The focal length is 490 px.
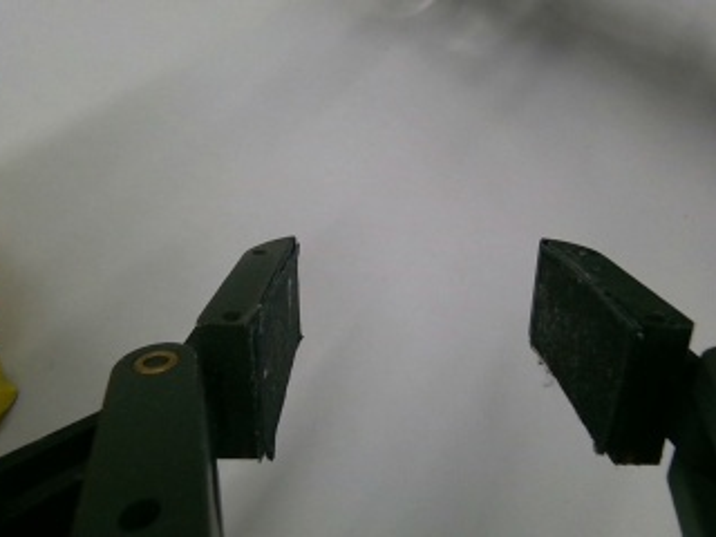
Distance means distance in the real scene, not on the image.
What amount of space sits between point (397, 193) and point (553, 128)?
0.322 ft

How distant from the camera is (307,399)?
157mm

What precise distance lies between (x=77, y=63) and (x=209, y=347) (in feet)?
0.571

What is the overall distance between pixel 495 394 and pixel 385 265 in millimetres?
62

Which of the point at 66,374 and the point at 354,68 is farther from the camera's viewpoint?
the point at 354,68

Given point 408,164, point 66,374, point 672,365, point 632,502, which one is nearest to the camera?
point 672,365

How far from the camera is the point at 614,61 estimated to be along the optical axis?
0.902 ft

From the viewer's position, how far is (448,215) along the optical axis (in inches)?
7.95

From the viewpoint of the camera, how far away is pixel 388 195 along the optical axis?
0.199 meters

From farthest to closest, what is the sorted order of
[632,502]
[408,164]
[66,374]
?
[408,164], [632,502], [66,374]

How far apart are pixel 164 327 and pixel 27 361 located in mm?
38

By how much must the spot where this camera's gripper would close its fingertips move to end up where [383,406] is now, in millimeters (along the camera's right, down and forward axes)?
(-4, 44, 50)

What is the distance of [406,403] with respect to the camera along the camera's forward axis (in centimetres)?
16.4

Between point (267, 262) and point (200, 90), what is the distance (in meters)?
0.136

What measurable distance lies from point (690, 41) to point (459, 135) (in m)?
0.202

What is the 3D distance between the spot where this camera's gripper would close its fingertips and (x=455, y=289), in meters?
0.080

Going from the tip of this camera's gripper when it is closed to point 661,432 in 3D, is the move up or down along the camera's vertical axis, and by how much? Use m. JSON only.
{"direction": "down", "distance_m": 0.024}

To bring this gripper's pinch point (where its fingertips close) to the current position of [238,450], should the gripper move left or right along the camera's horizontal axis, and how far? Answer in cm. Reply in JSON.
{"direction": "left", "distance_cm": 3.1}

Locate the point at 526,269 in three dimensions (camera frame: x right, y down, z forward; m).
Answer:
(0.070, 0.000, 0.200)

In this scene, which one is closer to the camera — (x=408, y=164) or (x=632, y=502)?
(x=632, y=502)

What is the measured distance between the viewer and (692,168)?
0.252 meters

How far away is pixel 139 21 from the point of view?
0.683 feet

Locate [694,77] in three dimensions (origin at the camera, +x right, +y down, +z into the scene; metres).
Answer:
(0.204, -0.116, 0.287)

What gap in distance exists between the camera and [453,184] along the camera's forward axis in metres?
0.210

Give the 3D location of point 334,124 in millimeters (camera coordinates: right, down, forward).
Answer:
(-10, -62, 209)

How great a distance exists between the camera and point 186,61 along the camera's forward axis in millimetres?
205
